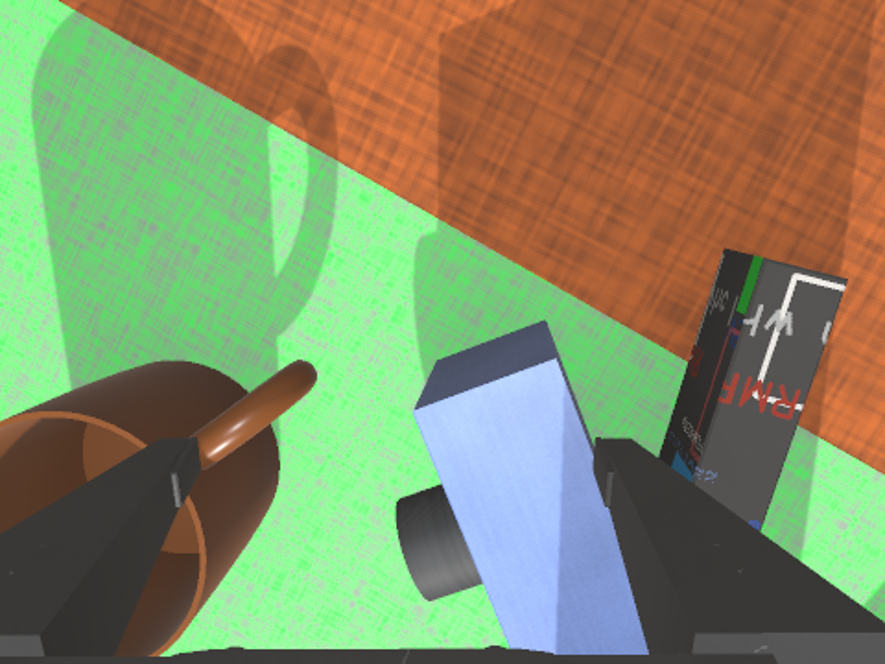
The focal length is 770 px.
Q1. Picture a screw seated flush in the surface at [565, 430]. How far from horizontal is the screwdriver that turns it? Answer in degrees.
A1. 90

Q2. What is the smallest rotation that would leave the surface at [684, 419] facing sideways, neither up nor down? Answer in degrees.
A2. 0

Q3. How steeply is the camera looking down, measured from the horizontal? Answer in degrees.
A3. 79

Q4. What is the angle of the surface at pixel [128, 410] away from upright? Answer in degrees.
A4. 0

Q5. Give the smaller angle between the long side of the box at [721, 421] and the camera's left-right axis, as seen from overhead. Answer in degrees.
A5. 76

